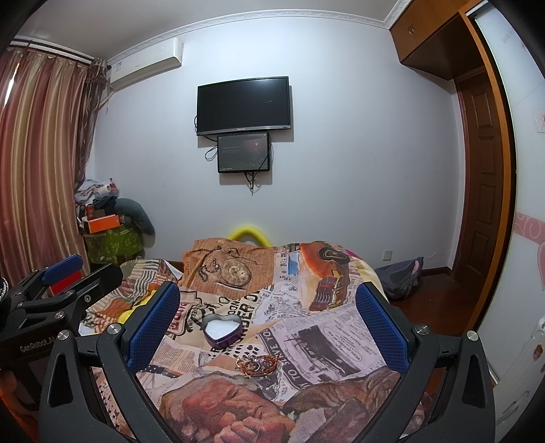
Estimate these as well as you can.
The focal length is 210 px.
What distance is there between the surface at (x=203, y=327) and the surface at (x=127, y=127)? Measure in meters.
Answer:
2.06
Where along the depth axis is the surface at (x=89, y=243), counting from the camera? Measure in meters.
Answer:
1.36
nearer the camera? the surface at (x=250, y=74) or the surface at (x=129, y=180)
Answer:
surface at (x=250, y=74)
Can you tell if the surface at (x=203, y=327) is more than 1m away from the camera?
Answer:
no
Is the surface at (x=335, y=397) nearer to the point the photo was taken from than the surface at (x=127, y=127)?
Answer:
yes
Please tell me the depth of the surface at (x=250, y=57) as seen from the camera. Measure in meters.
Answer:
1.34
